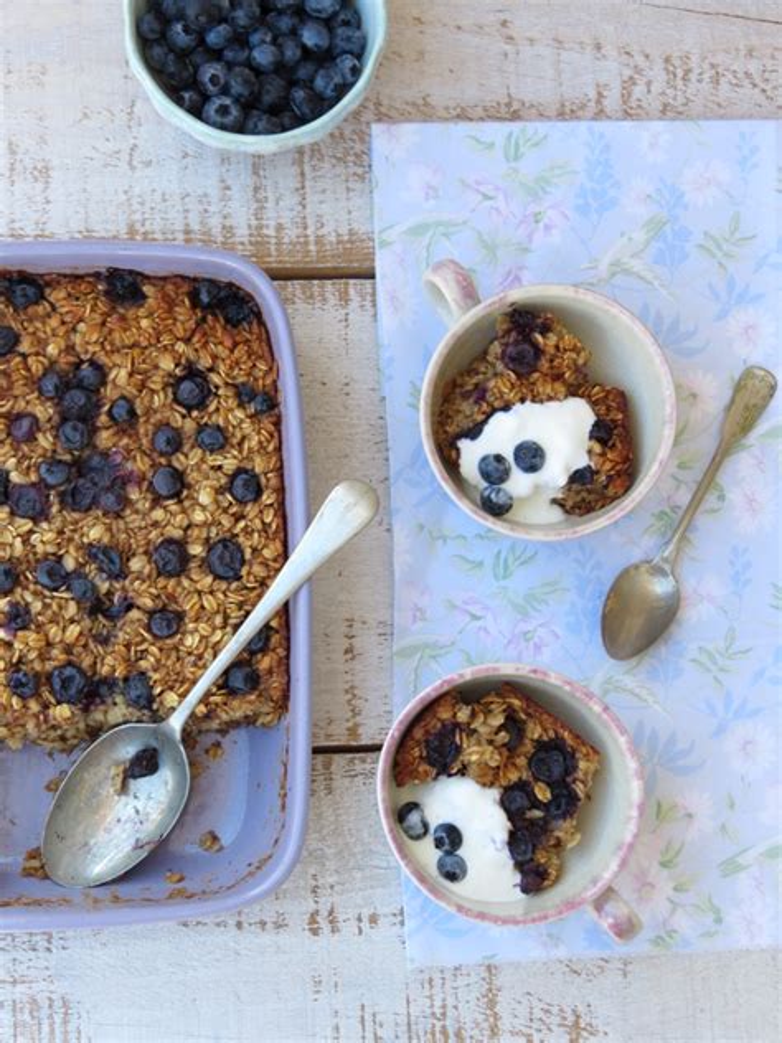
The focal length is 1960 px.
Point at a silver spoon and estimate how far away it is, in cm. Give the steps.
Position in the image: (157, 799)
Edges: (55, 882), (365, 486)
Size in pixels = √((365 − 55)² + (882 − 486)²) = 503 px
True size ≈ 20.6 cm
Distance = focal length × true size / size in pixels = 1960 × 20.6 / 503 = 80.3 cm
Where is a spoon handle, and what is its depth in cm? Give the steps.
Position in the image: (289, 580)
Edges: (170, 728), (365, 484)
Size in pixels = √((365 − 170)² + (728 − 484)²) = 312 px
True size ≈ 12.4 cm
Distance = focal length × true size / size in pixels = 1960 × 12.4 / 312 = 77.9 cm
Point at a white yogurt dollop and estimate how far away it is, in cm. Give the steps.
Position in the image: (553, 443)
Edges: (479, 490), (591, 406)
Size in pixels = √((591 − 479)² + (490 − 406)²) = 140 px
True size ≈ 5.7 cm
Distance = focal length × true size / size in pixels = 1960 × 5.7 / 140 = 79.8 cm
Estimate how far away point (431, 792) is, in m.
0.792
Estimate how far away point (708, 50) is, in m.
0.882
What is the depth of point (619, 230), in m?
0.859
